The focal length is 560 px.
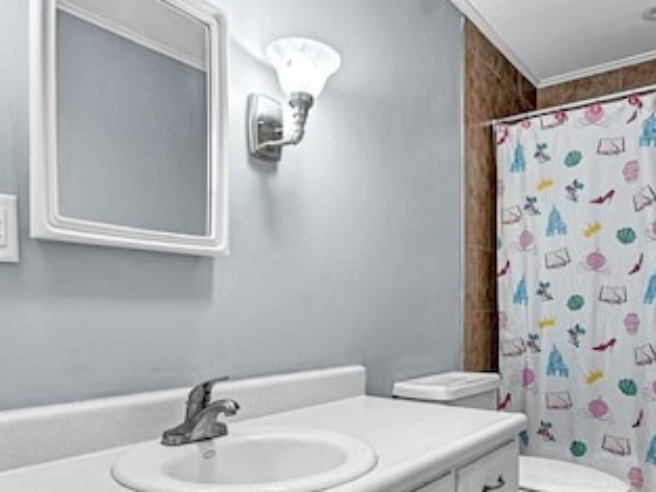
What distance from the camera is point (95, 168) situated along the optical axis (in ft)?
3.61

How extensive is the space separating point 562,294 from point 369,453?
1.69 meters

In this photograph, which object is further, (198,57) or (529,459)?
(529,459)

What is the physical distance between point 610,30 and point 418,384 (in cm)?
187

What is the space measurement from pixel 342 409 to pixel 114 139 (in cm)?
82

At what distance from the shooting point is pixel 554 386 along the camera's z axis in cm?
229

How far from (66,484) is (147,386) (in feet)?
1.11

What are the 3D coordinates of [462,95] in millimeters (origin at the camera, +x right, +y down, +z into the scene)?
(554, -595, 2382)

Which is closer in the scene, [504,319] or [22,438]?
[22,438]

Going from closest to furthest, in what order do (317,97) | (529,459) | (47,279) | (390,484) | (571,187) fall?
(390,484)
(47,279)
(317,97)
(529,459)
(571,187)

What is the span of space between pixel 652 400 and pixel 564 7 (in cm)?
162

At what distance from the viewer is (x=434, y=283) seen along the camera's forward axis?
2085 mm

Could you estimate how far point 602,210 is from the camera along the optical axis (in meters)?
2.29

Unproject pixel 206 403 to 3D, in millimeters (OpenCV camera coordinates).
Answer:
(-236, 312, 1060)

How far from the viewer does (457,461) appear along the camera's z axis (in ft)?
3.41

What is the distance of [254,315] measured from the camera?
1.37m

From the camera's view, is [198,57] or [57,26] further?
[198,57]

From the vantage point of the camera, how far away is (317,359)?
1525 mm

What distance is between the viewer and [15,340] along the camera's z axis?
945mm

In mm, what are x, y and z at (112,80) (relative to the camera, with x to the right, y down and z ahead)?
(-420, -312, 1161)

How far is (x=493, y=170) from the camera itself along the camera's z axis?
103 inches

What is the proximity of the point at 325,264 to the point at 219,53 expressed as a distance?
1.95 ft

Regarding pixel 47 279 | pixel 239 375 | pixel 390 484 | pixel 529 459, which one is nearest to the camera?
pixel 390 484
